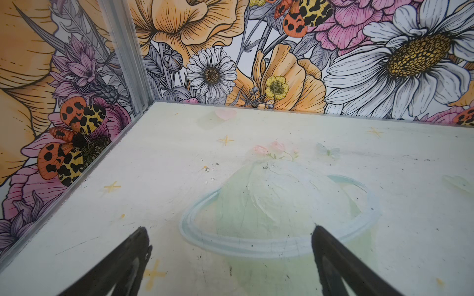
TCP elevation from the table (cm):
10.9
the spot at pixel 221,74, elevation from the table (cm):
6.4
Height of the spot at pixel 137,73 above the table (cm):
6.0
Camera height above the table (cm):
20.8
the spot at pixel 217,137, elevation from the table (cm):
0.0
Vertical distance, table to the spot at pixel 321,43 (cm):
14.1
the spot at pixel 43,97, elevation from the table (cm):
9.3
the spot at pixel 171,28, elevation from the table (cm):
15.2
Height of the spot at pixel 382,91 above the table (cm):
5.4
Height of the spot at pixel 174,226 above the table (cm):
0.0
